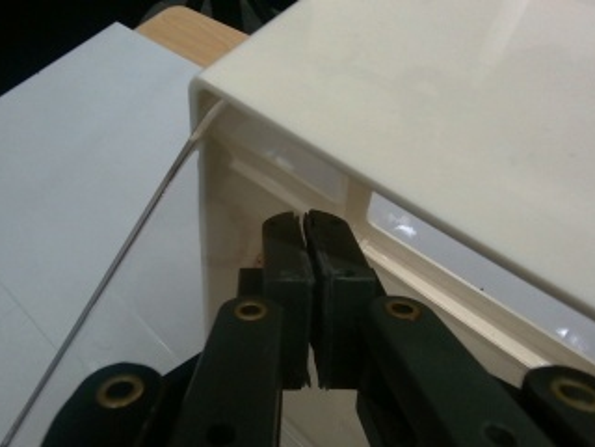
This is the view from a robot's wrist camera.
Depth estimate for point <34, 323>, please.
A: 1158 mm
B: 301 mm
C: 591 mm
D: 154 mm
B
Which object, point <71, 269> or point <294, 356>, has more distance to the camera?
A: point <294, 356>
B: point <71, 269>
B
Let me check the distance from point <34, 323> to point <294, 356>.
A: 616 mm
B: 155 mm
C: 78 mm
D: 309 mm
D
How far away does point <106, 105> sit from the point where this was shot?
A: 150 mm
B: 429 mm
C: 254 mm
B
What is the depth value of point <34, 131>?
A: 751 mm
B: 409 mm
C: 223 mm
B
i need the depth for point <261, 332>
A: 40 mm
B: 63 mm
B
